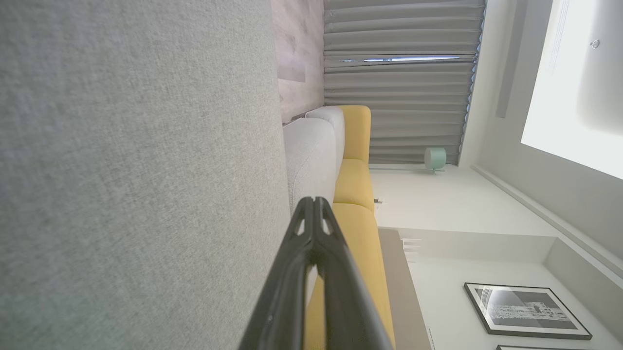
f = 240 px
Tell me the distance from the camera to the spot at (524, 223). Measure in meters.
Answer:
approx. 1.99 m
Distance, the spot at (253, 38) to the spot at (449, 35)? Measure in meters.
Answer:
approx. 3.76 m
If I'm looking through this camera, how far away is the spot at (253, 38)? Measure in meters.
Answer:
approx. 0.26 m
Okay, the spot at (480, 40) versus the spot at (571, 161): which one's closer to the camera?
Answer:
the spot at (571, 161)
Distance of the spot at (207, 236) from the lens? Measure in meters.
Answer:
approx. 0.18 m
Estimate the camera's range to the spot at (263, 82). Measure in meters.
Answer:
approx. 0.29 m
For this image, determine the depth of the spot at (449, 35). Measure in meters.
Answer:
approx. 3.00 m
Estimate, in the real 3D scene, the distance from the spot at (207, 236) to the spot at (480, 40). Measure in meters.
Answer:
approx. 4.03 m
